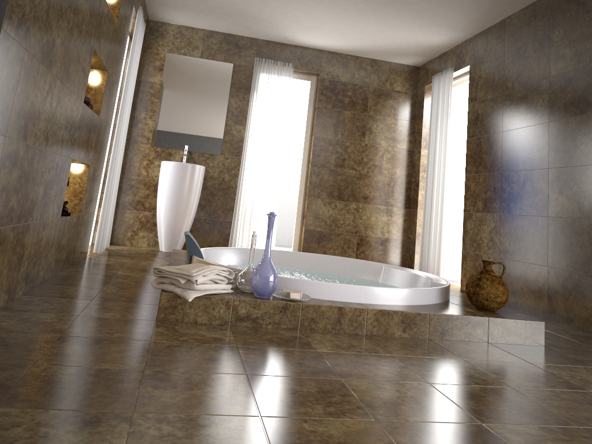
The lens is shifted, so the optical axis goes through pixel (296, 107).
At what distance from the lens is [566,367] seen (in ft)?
7.36

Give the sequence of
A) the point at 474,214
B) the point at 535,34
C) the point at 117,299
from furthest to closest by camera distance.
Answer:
the point at 474,214, the point at 535,34, the point at 117,299

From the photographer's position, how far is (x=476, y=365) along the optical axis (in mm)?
2122

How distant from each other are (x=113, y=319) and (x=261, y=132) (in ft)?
11.9

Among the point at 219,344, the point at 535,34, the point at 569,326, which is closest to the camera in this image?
the point at 219,344

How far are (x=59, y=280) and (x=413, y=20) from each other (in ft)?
12.2

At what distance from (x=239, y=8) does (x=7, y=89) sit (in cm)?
339

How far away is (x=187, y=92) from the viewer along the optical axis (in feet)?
18.6

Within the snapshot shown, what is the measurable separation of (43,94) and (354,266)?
2836 mm

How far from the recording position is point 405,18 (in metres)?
4.88

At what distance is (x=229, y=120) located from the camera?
5.71 metres

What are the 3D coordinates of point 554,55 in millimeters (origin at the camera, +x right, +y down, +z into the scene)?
(2012, -404, 3894)

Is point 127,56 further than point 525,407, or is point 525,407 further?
point 127,56

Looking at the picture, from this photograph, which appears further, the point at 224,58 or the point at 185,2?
the point at 224,58

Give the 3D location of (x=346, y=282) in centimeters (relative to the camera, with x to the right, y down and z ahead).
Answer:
(37, 129, 368)

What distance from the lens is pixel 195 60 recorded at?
575 cm

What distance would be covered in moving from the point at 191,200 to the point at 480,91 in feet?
10.1

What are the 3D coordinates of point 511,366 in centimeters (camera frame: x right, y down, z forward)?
(93, 112, 216)

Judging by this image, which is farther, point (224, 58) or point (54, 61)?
point (224, 58)

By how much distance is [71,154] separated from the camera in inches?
120

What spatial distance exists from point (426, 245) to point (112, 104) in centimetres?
350

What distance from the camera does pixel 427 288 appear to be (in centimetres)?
281

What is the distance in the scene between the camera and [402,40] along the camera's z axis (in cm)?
548
